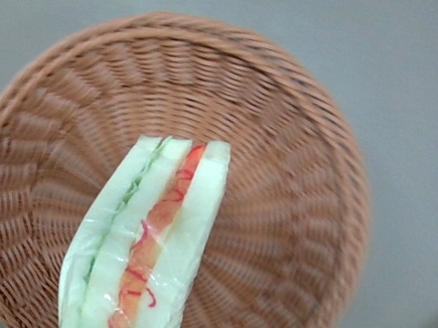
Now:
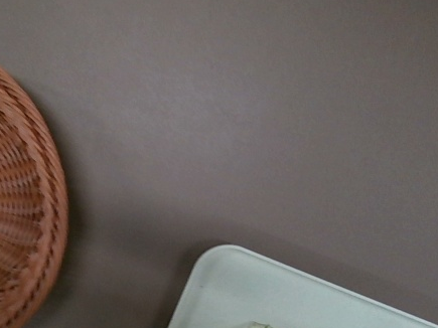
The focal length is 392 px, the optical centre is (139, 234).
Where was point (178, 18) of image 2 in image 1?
out of view
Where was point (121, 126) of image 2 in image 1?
[405, 171]
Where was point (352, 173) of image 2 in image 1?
out of view
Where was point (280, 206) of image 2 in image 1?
out of view
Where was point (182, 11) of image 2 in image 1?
out of view
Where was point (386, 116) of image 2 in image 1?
out of view
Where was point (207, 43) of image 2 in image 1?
out of view
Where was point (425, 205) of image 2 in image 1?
out of view
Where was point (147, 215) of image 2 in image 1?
[403, 274]
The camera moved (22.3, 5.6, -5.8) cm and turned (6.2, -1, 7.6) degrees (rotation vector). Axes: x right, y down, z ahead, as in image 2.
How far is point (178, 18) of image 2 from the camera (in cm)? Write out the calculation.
Match in image 1: out of view, so can't triangulate
Depth by eye ≈ 34.1 cm
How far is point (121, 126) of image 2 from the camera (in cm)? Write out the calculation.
Match in image 1: (405, 171)
Lens distortion: small
Without the rotation = (405, 171) rotated by (-6.2, 1, -7.6) degrees = (403, 179)
Disparity in x = 403 - 121 = 282 px
Pixels from centre = 403 - 139 = 264 px
Depth = (focal length × move right - pixels from centre × move ahead) / disparity = (392 × 22.3 - 264 × (-5.8)) / 282 = (8741.6 - (-1531.2)) / 282 = 10272.8 / 282 = 36.4 cm
